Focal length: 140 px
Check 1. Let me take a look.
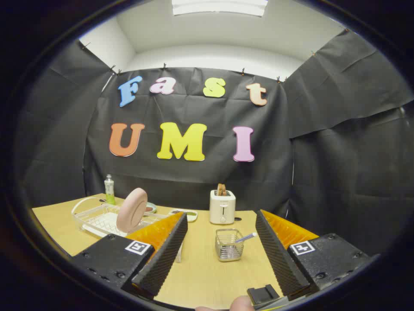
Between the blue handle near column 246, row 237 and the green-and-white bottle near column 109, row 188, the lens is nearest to the blue handle.
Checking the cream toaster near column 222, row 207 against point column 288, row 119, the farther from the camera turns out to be point column 288, row 119.
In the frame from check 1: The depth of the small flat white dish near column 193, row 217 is 62.7 centimetres.
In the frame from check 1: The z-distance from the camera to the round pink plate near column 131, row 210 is 35.6 centimetres.
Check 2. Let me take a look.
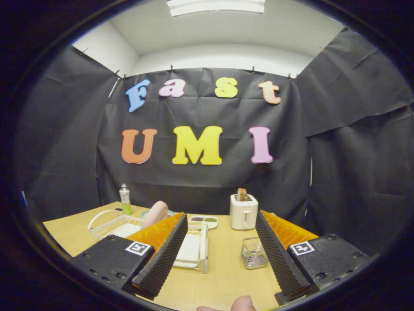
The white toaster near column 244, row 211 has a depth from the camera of 54.4 centimetres.
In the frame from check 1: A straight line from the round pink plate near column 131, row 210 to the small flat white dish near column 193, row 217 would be 35.6 centimetres long.
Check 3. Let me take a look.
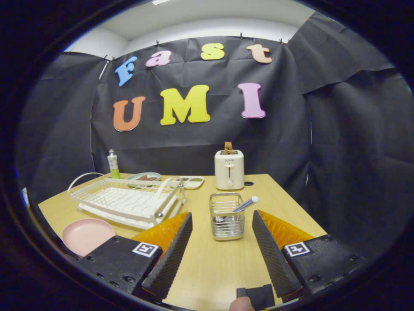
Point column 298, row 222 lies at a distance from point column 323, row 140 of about 64.5 centimetres.
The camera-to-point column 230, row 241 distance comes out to 22.8 centimetres.
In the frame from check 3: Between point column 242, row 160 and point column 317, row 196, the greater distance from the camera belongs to point column 317, row 196.
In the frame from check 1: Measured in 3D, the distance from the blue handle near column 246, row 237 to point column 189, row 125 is 84.8 centimetres.
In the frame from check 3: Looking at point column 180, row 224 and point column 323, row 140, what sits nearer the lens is point column 180, row 224.
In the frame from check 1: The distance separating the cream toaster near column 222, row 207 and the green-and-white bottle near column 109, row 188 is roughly 65.2 centimetres.
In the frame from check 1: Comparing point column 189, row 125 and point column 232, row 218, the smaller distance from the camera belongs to point column 232, row 218.
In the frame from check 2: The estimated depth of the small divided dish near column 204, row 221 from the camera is 64.0 centimetres.
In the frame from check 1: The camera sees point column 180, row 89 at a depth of 97.8 centimetres.
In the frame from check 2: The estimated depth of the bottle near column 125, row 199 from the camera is 65.1 centimetres.
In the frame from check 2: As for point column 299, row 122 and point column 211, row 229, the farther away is point column 299, row 122.
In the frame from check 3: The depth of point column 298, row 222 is 24.5 centimetres.
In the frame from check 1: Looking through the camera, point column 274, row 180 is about 90.7 centimetres away.
